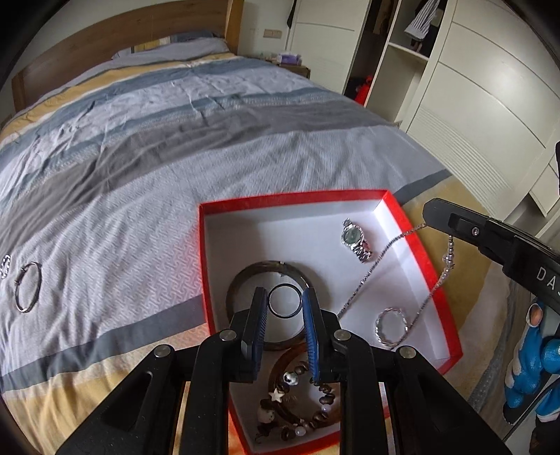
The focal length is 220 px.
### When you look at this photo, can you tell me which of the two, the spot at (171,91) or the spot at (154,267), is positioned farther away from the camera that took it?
spot at (171,91)

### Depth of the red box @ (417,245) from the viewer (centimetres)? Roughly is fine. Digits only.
20

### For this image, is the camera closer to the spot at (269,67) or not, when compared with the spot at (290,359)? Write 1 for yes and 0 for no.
0

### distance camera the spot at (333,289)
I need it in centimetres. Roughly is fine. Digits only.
19

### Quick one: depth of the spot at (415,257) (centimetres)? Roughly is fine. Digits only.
20

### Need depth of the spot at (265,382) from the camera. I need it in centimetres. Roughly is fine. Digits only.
14

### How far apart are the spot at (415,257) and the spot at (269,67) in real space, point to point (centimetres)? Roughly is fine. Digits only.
93

